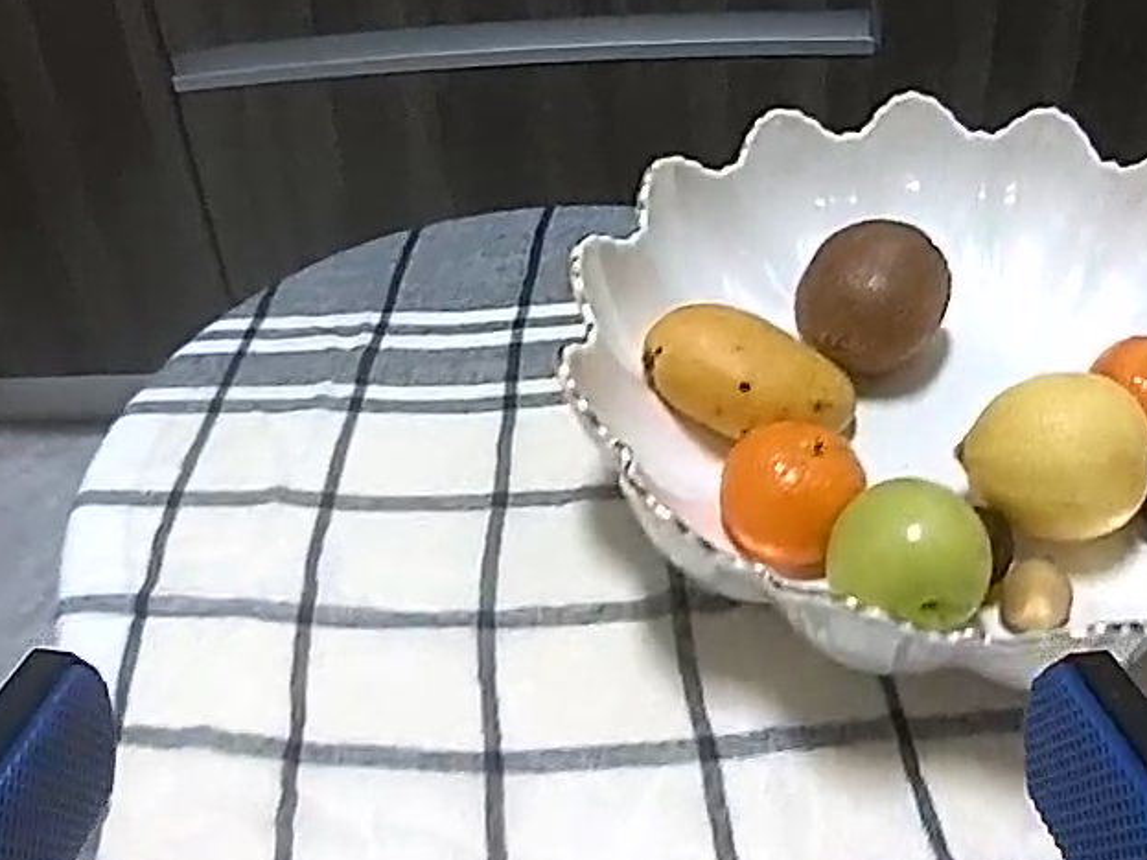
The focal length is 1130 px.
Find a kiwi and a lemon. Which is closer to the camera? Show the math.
Kiwi: pixel (873, 291), depth ≈ 40.0 cm
Lemon: pixel (1057, 450), depth ≈ 32.5 cm
Compare the depths: 32.5 < 40.0
Closer to the camera: lemon
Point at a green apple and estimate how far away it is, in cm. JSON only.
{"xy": [904, 549], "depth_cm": 30.3}
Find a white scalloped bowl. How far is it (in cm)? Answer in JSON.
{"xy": [1066, 249], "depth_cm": 44.3}
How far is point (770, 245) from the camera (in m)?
0.457
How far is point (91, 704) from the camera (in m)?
0.101
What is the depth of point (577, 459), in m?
0.416
